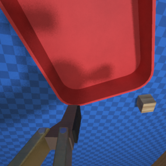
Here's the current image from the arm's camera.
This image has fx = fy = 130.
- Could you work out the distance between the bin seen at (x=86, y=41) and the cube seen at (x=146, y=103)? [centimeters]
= 20.0
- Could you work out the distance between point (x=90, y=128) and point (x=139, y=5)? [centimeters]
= 33.3
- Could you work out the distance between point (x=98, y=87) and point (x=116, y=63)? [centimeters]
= 6.2
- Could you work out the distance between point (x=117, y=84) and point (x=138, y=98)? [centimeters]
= 9.8
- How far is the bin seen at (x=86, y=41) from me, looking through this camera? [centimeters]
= 22.5
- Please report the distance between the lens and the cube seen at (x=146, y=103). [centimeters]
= 29.0
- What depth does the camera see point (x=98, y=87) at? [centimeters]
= 27.4
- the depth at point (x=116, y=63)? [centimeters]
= 25.4
